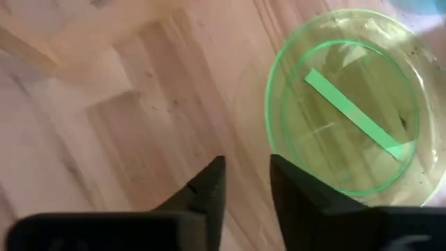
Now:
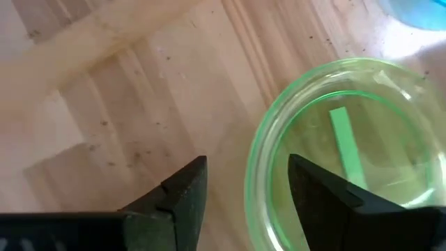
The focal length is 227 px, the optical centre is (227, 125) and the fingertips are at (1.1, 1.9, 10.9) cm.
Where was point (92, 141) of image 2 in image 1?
[138, 89]
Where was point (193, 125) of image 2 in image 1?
[218, 72]
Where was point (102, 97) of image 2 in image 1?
[148, 54]
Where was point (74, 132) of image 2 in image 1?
[124, 81]
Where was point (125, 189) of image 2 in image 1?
[166, 130]
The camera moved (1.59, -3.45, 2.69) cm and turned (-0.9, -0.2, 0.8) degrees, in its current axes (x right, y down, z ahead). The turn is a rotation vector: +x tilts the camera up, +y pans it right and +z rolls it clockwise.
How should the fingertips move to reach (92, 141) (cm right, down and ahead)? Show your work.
Same point in image 1: (138, 89)
Lens distortion: small
With the camera's turn undone = (138, 89) rotated by (0.9, 0.2, -0.8) degrees = (138, 87)
Parallax in y = 87 - 141 = -54 px
Pixels from centre = 87 - 125 = -38 px
Depth = (focal length · move down - pixels from centre · move ahead) / parallax = (227 · (-3.45) - (-38) · 2.69) / (-54) = (-783.15 - (-102.22)) / (-54) = -680.93 / (-54) = 12.6 cm
Right of the camera = (x - centre x) · depth / focal length = (92 - 227) · 12.6 / 227 = -7.5 cm
Down from the camera = (y - centre y) · depth / focal length = (141 - 125) · 12.6 / 227 = 0.9 cm
From the fingertips = (right, down, depth) - fingertips = (-7.5, 0.9, 12.6) - (1.1, 1.9, 10.9) = (-8.6, -1.0, 1.7) cm
Would closing now pinch that exact spot? no
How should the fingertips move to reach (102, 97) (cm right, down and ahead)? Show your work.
Same point in image 1: (148, 54)
Lens distortion: small
With the camera's turn undone = (148, 54) rotated by (0.9, 0.2, -0.8) degrees = (147, 51)
Parallax in y = 51 - 97 = -46 px
Pixels from centre = 51 - 125 = -74 px
Depth = (focal length · move down - pixels from centre · move ahead) / parallax = (227 · (-3.45) - (-74) · 2.69) / (-46) = (-783.15 - (-199.06)) / (-46) = -584.09 / (-46) = 12.7 cm
Right of the camera = (x - centre x) · depth / focal length = (102 - 227) · 12.7 / 227 = -7.0 cm
Down from the camera = (y - centre y) · depth / focal length = (97 - 125) · 12.7 / 227 = -1.6 cm
From the fingertips = (right, down, depth) - fingertips = (-7.0, -1.6, 12.7) - (1.1, 1.9, 10.9) = (-8.1, -3.5, 1.8) cm
Would closing now pinch that exact spot? no
